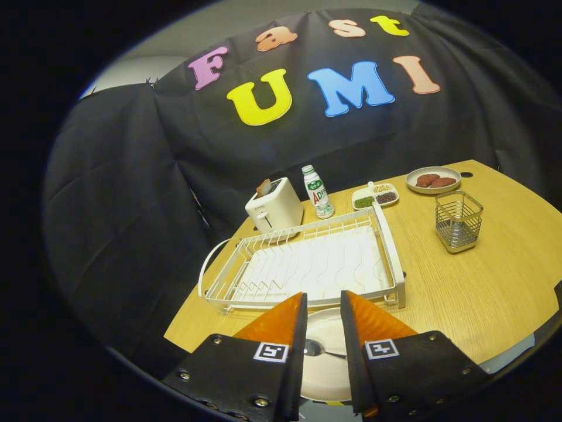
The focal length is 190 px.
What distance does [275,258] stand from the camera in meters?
0.51

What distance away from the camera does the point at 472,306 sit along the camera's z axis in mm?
125

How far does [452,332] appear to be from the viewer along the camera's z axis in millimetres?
118

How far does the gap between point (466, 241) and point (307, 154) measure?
0.76 metres

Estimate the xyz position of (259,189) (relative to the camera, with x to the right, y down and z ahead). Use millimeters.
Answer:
(-73, -78, 615)

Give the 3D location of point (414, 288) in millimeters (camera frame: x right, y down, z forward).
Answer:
(201, 141, 223)

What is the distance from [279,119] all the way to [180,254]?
0.94 m

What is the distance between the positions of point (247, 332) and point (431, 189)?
0.57m

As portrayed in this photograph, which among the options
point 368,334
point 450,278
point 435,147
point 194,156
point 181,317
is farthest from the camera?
point 194,156

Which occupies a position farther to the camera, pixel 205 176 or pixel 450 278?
pixel 205 176

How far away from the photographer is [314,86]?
2.322ft

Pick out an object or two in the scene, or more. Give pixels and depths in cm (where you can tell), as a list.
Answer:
- white dish rack (307, 264): 42.3 cm
- wire basket (458, 221)
- plate (325, 374)
- wooden table (488, 281)

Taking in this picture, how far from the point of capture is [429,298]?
0.19 meters

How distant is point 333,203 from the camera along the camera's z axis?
0.66 meters

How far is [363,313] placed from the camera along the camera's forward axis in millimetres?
92

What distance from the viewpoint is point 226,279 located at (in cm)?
51.9

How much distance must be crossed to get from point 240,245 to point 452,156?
1.06 m

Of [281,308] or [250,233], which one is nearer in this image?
[281,308]
